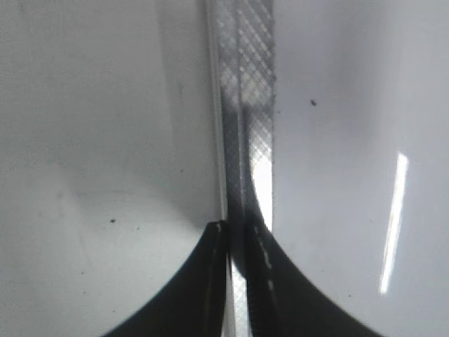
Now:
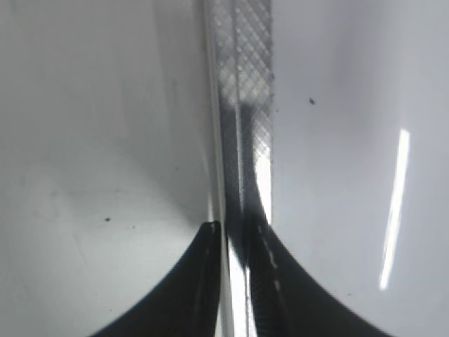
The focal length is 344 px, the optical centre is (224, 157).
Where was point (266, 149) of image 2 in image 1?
[268, 150]
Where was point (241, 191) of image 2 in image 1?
[243, 191]
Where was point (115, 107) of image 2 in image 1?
[119, 110]
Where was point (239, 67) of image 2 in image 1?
[241, 69]
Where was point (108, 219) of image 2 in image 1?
[113, 220]
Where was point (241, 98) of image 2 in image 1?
[243, 99]
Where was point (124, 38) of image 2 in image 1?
[128, 42]
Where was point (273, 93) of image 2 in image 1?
[275, 94]
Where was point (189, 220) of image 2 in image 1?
[193, 221]
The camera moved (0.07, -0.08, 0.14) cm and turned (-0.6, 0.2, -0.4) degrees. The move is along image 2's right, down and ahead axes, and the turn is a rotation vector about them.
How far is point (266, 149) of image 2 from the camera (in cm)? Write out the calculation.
Match in image 1: (268, 150)
Lens distortion: small
Corrected for the turn = (268, 150) rotated by (0.6, -0.2, 0.4) degrees = (267, 147)
Parallax in y = 147 - 149 = -2 px, too small to triangulate
Depth by eye ≈ 11.3 cm
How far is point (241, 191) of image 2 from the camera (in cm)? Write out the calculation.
Match in image 1: (243, 191)
Lens distortion: small
Corrected for the turn = (243, 191) rotated by (0.6, -0.2, 0.4) degrees = (242, 187)
Parallax in y = 187 - 191 = -4 px, too small to triangulate
Depth by eye ≈ 11.4 cm
